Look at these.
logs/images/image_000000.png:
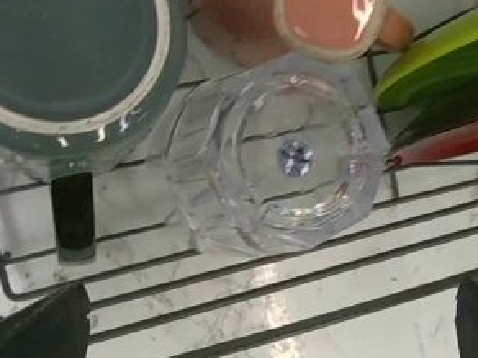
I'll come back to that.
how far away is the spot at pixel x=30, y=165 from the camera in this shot 21.3 cm.
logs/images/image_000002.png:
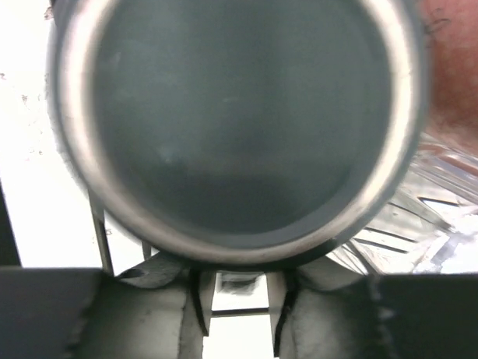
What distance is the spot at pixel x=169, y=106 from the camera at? 6.3 cm.
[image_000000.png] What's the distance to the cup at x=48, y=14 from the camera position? Around 20.0 cm.
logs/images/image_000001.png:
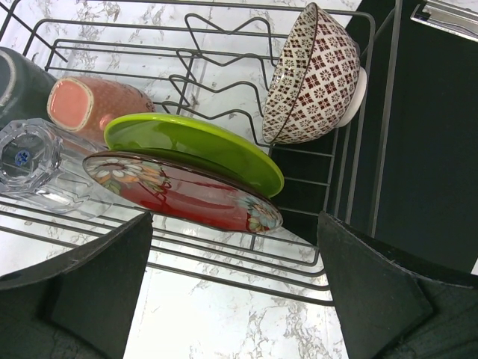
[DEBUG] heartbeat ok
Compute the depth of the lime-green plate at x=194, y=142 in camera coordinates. 19.0 cm, roughly.
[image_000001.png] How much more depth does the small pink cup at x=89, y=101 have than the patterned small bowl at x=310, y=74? I'd say 4.1 cm.
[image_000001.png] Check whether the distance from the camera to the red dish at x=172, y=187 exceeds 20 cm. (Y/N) Y
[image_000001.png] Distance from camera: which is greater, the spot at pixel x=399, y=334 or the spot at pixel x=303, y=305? The farther one is the spot at pixel x=303, y=305.
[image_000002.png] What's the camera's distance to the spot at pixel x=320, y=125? 6.4 cm.
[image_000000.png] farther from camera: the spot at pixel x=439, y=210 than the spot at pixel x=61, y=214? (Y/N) Y
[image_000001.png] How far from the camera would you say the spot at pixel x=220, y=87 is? I'd estimate 34.8 cm.
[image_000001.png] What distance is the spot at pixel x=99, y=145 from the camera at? 26.9 cm or so.
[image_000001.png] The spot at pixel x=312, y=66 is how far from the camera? Roughly 19.7 cm.
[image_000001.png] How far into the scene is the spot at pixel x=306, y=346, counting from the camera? Looks like 27.0 cm.
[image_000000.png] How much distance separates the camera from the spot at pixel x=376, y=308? Approximately 34.4 cm.
